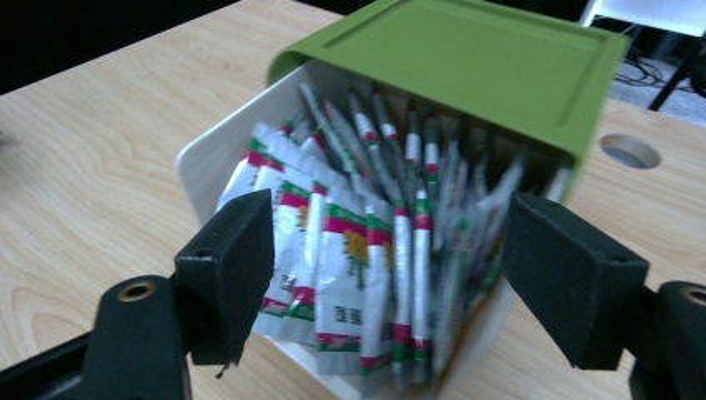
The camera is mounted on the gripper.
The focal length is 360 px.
pixel column 20, row 350 range from camera (centimeters)	21
real distance pixel column 70, row 85 to pixel column 347, row 190 (centimeters)	41
pixel column 343, row 204 compared to pixel column 367, row 35, nearer	pixel column 343, row 204
more distant: pixel column 280, row 257 or pixel column 70, row 85	pixel column 70, row 85
pixel column 340, row 334 / pixel column 343, row 204 distance (centimeters)	6
pixel column 347, row 190 z distance from camera (centimeters)	17
